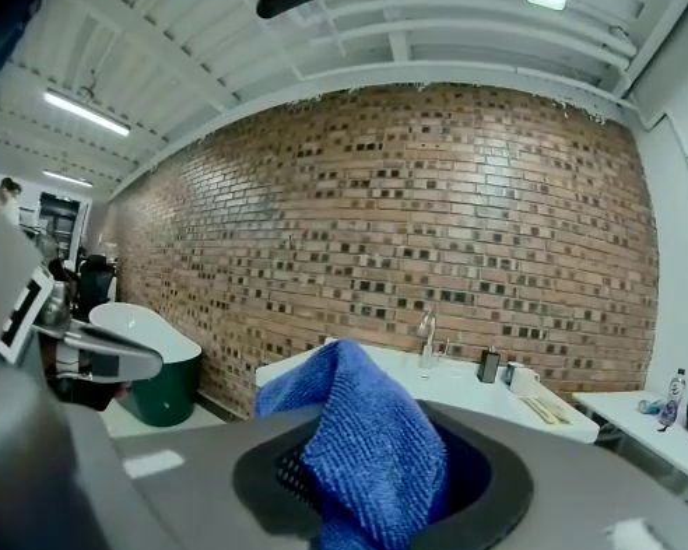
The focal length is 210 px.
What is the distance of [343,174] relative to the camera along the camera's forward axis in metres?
1.176

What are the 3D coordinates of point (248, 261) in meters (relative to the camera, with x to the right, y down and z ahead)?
(-0.627, -0.098, 1.375)

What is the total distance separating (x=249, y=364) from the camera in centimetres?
127.5

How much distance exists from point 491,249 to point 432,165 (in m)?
0.525

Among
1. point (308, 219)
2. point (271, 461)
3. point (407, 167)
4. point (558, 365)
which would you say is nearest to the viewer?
point (271, 461)

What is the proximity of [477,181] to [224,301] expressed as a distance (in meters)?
1.707

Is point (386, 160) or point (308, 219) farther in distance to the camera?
point (308, 219)

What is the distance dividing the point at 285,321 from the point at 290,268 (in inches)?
11.89

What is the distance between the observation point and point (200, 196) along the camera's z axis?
69.55 inches

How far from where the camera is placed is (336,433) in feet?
0.194

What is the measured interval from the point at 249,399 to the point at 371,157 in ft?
5.489

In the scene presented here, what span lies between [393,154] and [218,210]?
1.359m

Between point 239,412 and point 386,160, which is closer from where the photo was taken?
point 386,160

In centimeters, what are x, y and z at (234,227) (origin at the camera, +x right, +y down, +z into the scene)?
(-78.9, -34.6, 148.4)

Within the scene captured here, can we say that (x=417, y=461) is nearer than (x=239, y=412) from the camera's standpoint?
Yes

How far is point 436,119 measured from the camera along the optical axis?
1006 millimetres

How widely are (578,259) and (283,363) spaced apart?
1363 mm

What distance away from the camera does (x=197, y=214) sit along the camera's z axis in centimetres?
173.4

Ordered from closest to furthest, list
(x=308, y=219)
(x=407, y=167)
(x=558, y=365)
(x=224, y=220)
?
(x=558, y=365) → (x=407, y=167) → (x=308, y=219) → (x=224, y=220)

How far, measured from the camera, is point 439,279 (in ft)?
2.930

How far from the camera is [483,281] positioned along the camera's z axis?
0.813m

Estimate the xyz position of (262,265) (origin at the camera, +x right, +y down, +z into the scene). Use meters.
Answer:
(-0.509, -0.065, 1.318)

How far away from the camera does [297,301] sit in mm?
1177
